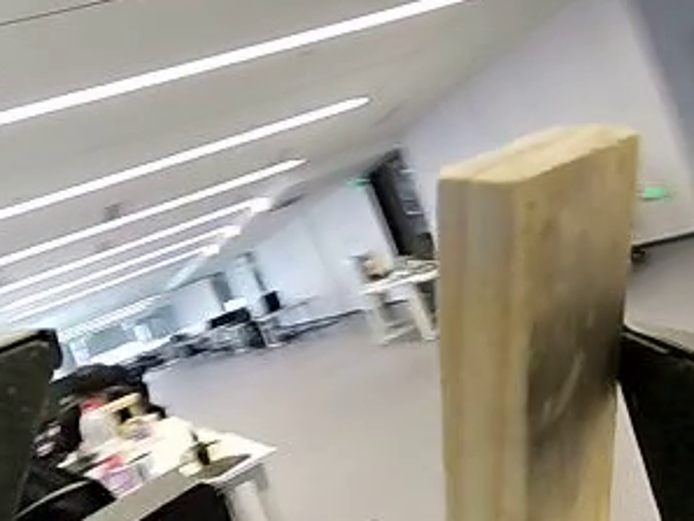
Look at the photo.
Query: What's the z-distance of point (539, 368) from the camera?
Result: ~8.9 cm
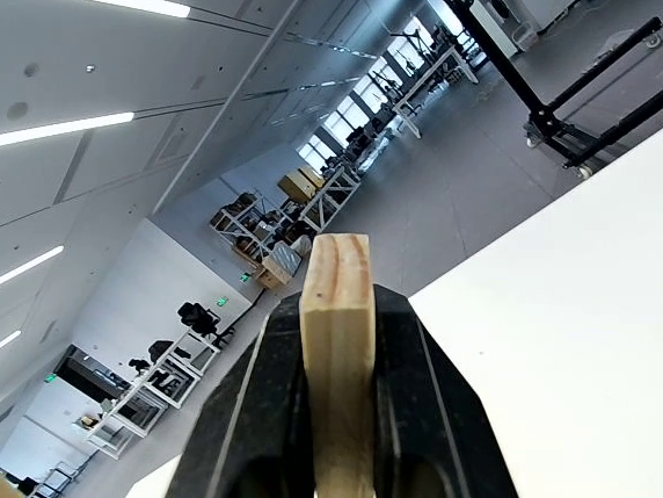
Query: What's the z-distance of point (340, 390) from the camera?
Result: ~6.2 cm
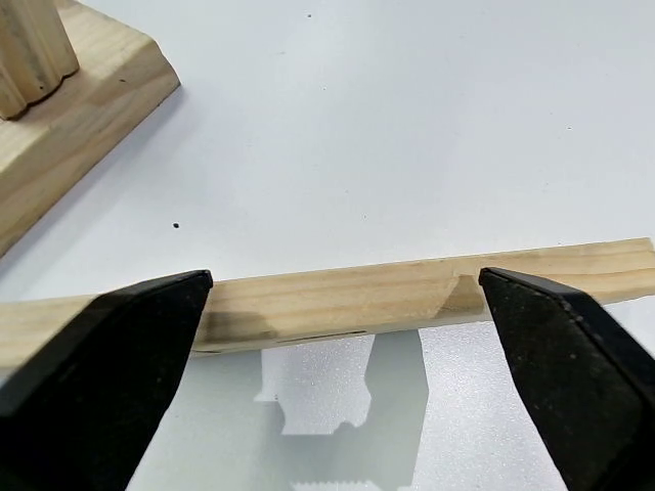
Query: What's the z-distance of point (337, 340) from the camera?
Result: ~12.6 cm
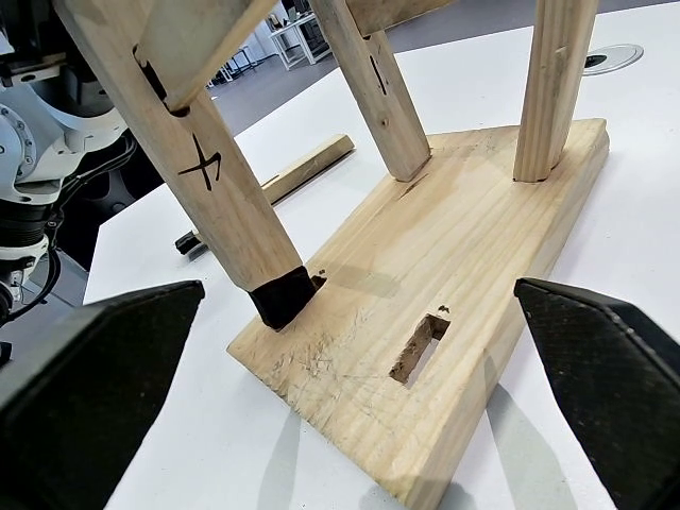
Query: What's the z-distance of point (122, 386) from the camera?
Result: ~6.7 cm
